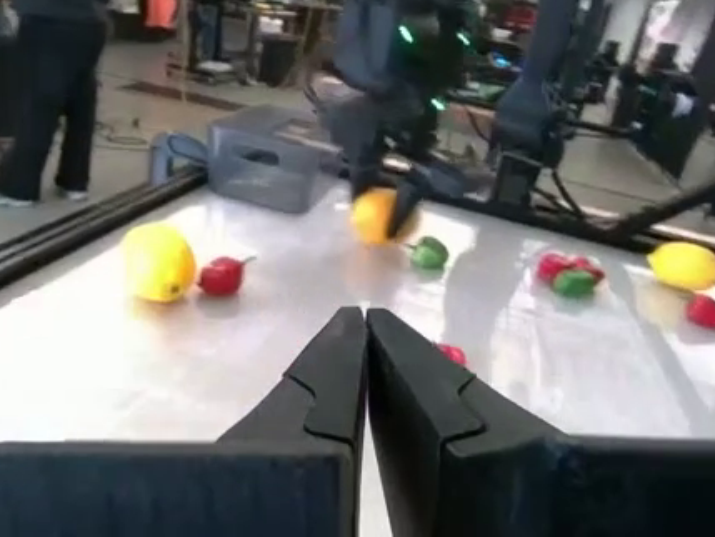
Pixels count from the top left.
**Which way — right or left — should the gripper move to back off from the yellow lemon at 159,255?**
right

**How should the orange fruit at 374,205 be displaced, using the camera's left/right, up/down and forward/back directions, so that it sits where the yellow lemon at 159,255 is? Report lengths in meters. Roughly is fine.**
left: 0.17 metres, then down: 0.05 metres, then back: 0.16 metres

